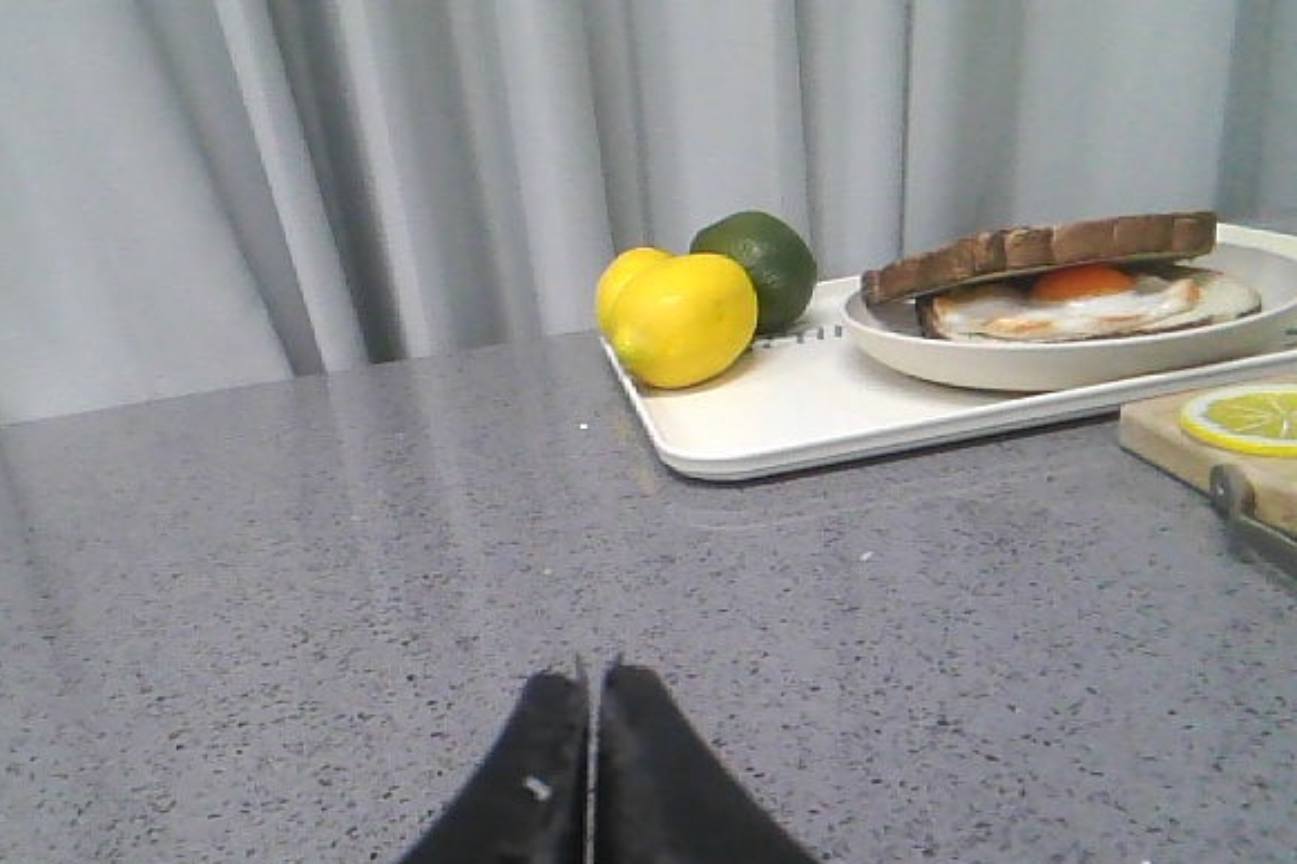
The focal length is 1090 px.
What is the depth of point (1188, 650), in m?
0.278
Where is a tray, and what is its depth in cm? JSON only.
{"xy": [802, 402], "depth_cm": 50.4}
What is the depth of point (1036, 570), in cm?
32.9
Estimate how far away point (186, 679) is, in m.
0.350
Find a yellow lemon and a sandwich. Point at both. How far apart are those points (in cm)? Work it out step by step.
Yellow lemon: at (684, 313), depth ≈ 52.3 cm
Sandwich: at (1115, 277), depth ≈ 49.3 cm
Difference across the image ≈ 18.9 cm
Depth difference = 52.3 − 49.3 = 3.0 cm
Distance = √(difference across the image² + depth difference²) = √(18.9² + 3.0²) = 19.1 cm
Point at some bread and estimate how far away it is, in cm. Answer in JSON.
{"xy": [1159, 235], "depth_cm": 48.4}
